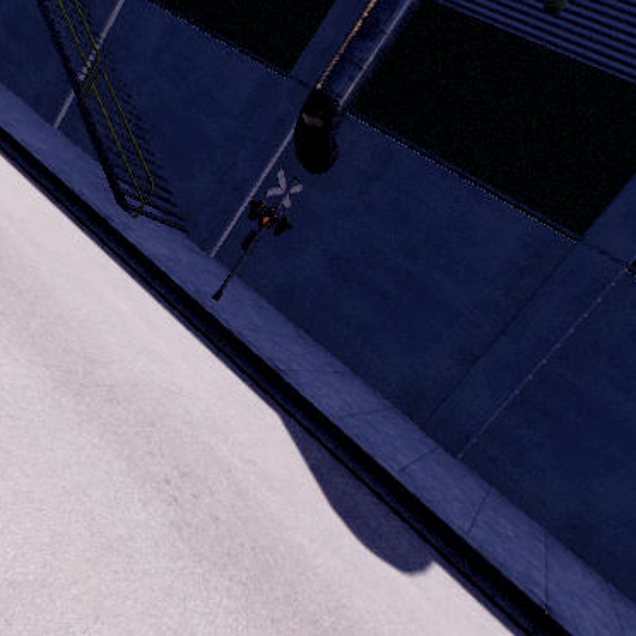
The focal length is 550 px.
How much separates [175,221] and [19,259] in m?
8.83

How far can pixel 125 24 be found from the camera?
1690 centimetres

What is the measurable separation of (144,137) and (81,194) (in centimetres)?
566

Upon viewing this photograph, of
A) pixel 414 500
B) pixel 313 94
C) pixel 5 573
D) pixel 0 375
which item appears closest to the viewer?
pixel 5 573

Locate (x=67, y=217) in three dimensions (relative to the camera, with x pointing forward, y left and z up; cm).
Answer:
(1012, 491, 195)

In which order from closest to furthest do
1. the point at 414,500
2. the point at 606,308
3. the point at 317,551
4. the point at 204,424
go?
1. the point at 317,551
2. the point at 204,424
3. the point at 414,500
4. the point at 606,308

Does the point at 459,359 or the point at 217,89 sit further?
the point at 217,89

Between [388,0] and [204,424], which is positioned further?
[388,0]

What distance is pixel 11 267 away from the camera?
21.3 ft

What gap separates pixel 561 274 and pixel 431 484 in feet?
17.3

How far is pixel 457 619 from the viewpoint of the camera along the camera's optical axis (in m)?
6.23

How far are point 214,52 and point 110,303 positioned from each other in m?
10.8

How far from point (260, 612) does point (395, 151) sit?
11.4 meters

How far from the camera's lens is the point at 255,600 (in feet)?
13.7

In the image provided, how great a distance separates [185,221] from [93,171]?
292 centimetres

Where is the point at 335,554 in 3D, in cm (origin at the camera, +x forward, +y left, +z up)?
(567, -15, -246)

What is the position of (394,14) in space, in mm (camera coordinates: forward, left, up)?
(12326, -1495, 6439)

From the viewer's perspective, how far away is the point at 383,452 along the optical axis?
9072mm

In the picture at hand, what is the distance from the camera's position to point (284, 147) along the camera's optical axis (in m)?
14.5

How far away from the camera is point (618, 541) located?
11.2 meters

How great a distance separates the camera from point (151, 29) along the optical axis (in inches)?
650

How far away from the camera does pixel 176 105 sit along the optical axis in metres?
15.9

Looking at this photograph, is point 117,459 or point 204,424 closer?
point 117,459
